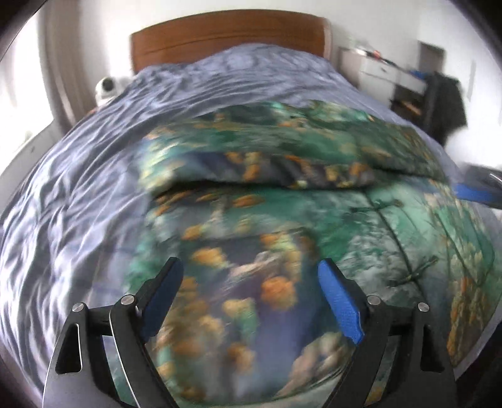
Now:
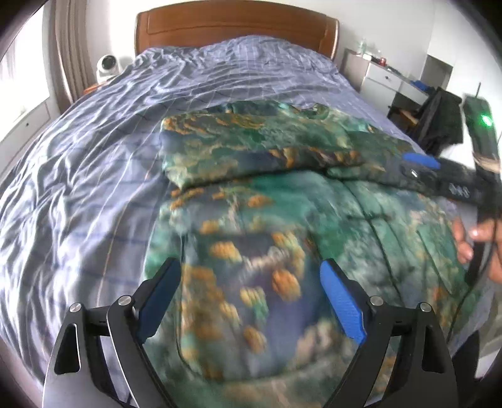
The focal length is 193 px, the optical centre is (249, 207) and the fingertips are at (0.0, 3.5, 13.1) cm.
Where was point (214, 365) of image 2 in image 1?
[193, 386]
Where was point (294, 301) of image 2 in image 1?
[289, 311]
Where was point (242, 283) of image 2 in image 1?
[227, 292]
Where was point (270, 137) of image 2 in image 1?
[262, 137]
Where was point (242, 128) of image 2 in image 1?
[232, 130]
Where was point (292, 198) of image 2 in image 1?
[285, 195]
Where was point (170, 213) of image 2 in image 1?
[155, 219]
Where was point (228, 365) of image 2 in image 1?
[210, 386]
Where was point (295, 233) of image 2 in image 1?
[289, 233]
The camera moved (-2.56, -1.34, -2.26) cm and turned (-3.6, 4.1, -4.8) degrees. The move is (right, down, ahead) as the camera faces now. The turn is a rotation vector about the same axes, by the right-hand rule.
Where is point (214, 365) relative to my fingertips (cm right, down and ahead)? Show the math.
In image 1: (193, 386)
Lens distortion: too large to triangulate
Depth ≈ 10.9 cm
Right of the camera ≈ -2.7 cm
Down from the camera ≈ 12.1 cm
From the fingertips = (right, down, depth) - fingertips = (-2.7, 12.1, 10.9) - (0.0, 3.5, 13.1) = (-2.7, 8.6, -2.2) cm
Between the fingers? no
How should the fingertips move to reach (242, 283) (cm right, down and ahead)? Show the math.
In image 1: (227, 292)
Lens distortion: small
Without the rotation = (227, 292) rotated by (3.6, -4.1, 4.8) degrees = (207, 276)
Disparity in x = 207 - 242 = -35 px
Pixels from centre = 207 - 249 = -42 px
Depth = (focal length * move right - pixels from centre * move ahead) / disparity = (193 * (-2.56) - (-42) * (-2.26)) / (-35) = (-494.08 - 94.92) / (-35) = -589 / (-35) = 16.8 cm
Right of the camera ≈ -0.6 cm
Down from the camera ≈ 7.0 cm
From the fingertips = (right, down, depth) - fingertips = (-0.6, 7.0, 16.8) - (0.0, 3.5, 13.1) = (-0.6, 3.5, 3.7) cm
Between the fingers? no
